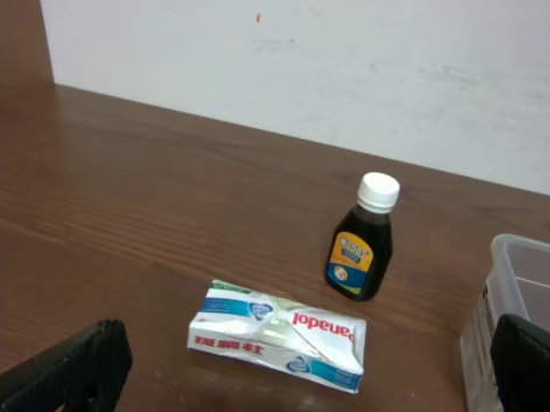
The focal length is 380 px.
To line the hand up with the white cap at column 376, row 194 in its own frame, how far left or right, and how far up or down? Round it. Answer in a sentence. To line the gripper up with the white cap at column 376, row 194 in its own frame, it should move 6 cm to the right and 5 cm down.
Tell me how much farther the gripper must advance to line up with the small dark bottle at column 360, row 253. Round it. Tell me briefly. Estimated 19 cm.
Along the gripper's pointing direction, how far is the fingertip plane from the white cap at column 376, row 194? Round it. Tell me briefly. Approximately 19 cm.
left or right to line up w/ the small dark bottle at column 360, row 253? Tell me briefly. Easy: right.
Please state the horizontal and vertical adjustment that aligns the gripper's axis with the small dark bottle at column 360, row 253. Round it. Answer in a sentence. It's 5 cm to the right and 11 cm down.
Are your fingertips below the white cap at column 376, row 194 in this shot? Yes.
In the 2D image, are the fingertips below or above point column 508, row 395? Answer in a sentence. In the 2D image, the fingertips are above point column 508, row 395.
